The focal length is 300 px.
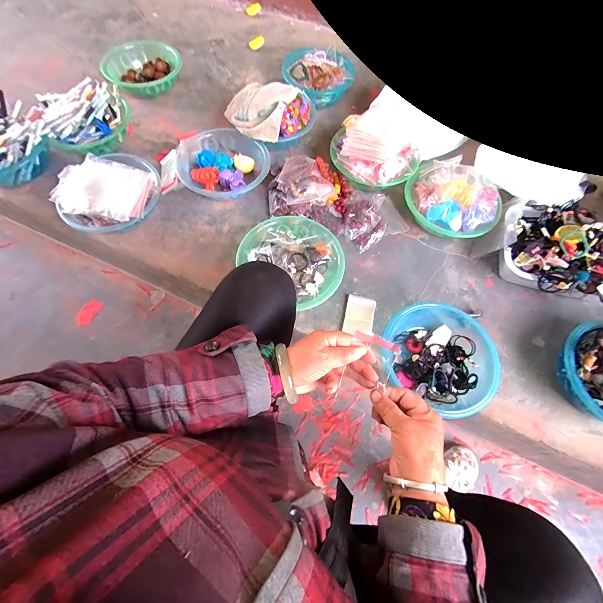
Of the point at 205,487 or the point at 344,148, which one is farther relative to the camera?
the point at 344,148

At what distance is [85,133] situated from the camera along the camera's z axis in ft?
2.58

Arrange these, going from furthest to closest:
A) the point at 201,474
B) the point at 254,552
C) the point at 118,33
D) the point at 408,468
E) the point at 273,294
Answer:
the point at 118,33
the point at 273,294
the point at 408,468
the point at 201,474
the point at 254,552

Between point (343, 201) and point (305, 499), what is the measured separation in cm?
68.2

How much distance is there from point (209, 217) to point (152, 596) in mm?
745

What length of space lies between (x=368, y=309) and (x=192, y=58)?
3.515 feet

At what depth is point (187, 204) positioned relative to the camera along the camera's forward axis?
0.80m

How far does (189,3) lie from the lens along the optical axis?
116.5 centimetres

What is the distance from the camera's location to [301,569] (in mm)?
189

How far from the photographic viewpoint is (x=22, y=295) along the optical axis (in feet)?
2.98

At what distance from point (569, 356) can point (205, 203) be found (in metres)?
0.90

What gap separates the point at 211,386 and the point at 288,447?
132mm

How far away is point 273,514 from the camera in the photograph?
0.700 ft

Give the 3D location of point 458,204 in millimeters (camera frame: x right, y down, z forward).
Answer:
(373, -231, 710)

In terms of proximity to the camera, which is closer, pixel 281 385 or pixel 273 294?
pixel 281 385

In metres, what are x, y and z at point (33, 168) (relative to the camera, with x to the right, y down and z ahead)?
(-0.707, -0.350, 0.786)

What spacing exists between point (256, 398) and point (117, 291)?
738 mm

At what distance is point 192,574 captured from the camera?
16.0 centimetres

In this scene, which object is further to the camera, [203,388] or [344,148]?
[344,148]

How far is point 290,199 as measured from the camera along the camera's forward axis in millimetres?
752

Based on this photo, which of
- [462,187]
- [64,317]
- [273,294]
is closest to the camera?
[273,294]

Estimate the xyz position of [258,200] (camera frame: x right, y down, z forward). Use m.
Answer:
(-0.117, -0.275, 0.810)

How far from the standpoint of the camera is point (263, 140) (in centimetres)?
78.9
